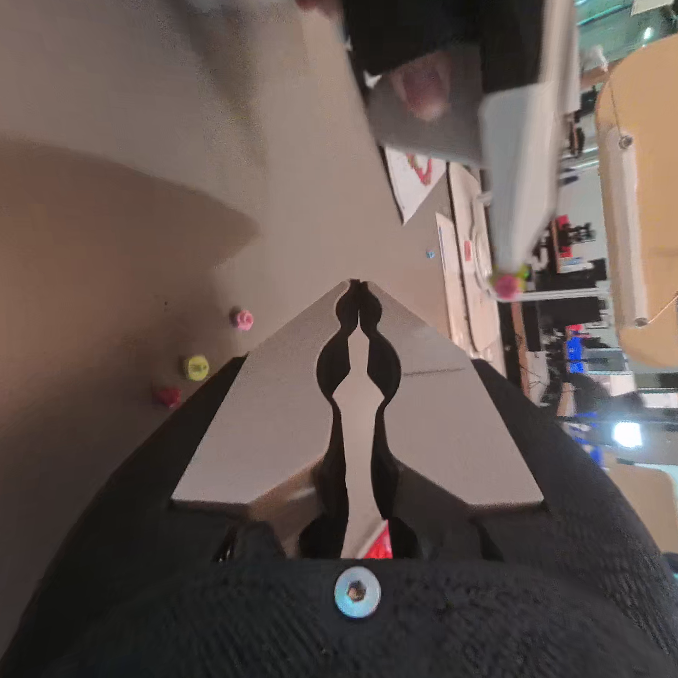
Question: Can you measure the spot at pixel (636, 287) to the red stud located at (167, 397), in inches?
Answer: About 18.2 in.

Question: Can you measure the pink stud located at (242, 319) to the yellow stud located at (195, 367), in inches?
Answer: About 1.0 in.

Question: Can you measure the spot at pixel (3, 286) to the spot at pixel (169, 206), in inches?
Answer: About 2.1 in.

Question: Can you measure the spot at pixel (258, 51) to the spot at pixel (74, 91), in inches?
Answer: About 3.8 in.

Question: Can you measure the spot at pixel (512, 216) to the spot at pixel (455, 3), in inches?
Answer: About 2.3 in.

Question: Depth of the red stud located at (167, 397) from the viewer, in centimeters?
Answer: 12.2 cm or so.

